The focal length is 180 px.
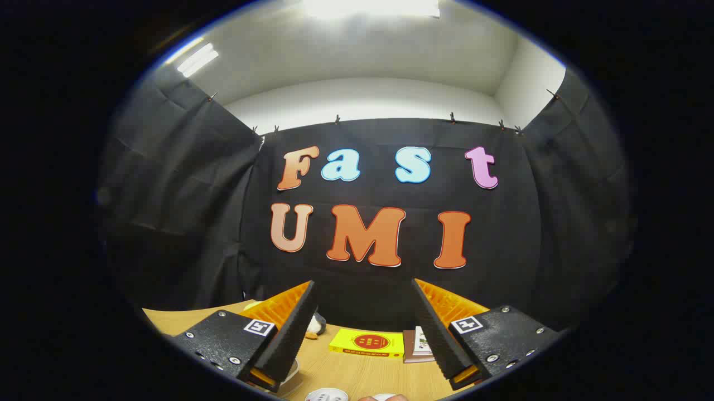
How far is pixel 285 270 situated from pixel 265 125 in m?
1.654

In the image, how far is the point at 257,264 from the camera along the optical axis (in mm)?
992

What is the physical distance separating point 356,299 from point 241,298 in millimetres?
809

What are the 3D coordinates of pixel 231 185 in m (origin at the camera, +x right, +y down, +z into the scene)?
(-0.915, -0.175, 1.025)

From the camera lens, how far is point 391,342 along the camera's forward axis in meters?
0.489

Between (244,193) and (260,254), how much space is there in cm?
51.4

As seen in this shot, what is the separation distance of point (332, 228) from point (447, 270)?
24.10 inches

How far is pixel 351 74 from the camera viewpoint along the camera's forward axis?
151.2cm

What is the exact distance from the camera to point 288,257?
0.946 metres

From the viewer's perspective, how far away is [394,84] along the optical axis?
142.5 centimetres

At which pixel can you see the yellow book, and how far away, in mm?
[367, 342], 486 mm

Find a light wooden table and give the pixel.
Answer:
(362, 373)

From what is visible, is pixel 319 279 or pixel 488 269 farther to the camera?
pixel 319 279

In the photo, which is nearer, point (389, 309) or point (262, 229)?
point (389, 309)

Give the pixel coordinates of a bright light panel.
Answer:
[371, 8]

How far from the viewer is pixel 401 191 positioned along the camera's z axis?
2.914ft

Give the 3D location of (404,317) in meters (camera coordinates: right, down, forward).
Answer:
(0.192, 0.594, 0.698)

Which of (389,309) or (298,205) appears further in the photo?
(298,205)

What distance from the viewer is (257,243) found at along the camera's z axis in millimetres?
1029

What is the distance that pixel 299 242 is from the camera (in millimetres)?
949
